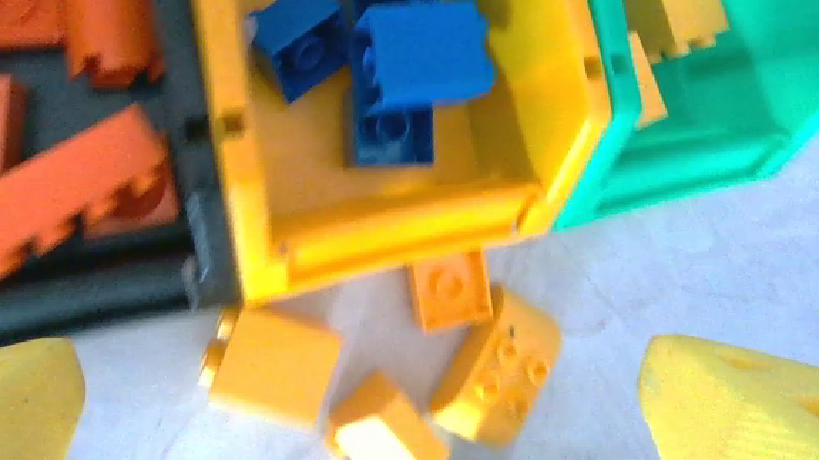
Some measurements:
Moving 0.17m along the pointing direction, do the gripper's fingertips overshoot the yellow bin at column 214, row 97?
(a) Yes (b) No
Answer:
a
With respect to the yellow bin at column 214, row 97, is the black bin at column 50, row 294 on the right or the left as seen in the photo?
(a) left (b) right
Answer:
a
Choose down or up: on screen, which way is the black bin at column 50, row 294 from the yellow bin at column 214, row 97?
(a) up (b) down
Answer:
b
